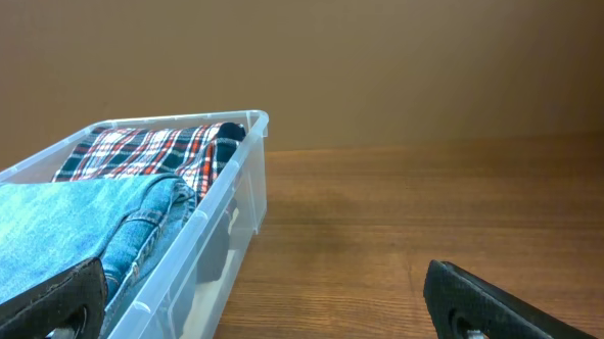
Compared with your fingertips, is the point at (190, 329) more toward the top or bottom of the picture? The point at (190, 329) is closer to the bottom edge than the fingertips.
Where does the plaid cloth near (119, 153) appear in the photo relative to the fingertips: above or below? In the photo, the plaid cloth near (119, 153) is above the fingertips.
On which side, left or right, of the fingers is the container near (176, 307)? Left, judging by the image.
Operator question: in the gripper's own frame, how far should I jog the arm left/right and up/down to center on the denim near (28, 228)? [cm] Move the gripper 19.6 cm left and 9.1 cm down.
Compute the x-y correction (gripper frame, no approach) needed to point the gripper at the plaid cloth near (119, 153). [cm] Shift 19.0 cm left and 9.5 cm down.
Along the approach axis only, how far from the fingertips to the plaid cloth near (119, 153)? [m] Estimated 0.291 m.
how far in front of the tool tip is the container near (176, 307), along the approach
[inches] Estimated 2.9 in.
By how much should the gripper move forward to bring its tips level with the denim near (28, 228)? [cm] Around 13.9 cm forward.
